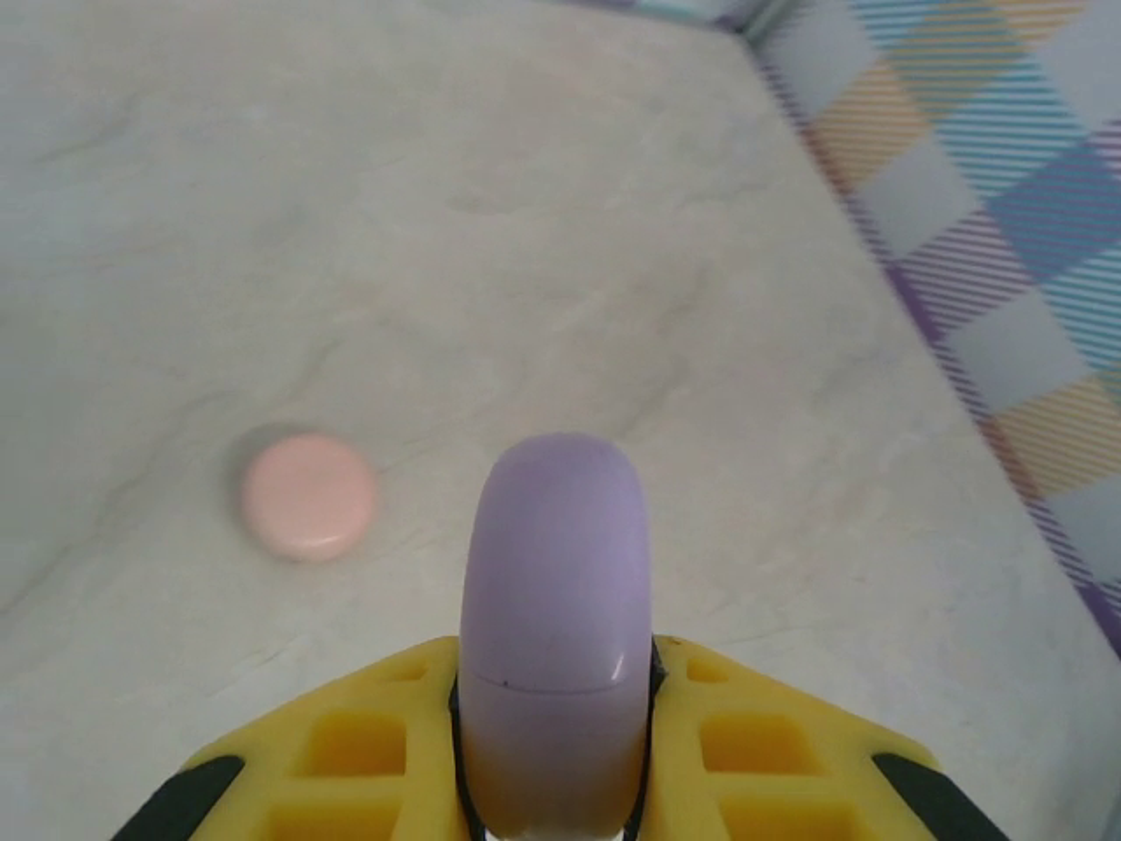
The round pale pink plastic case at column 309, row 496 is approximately 5 cm in width.
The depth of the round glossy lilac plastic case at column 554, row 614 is 6 cm.
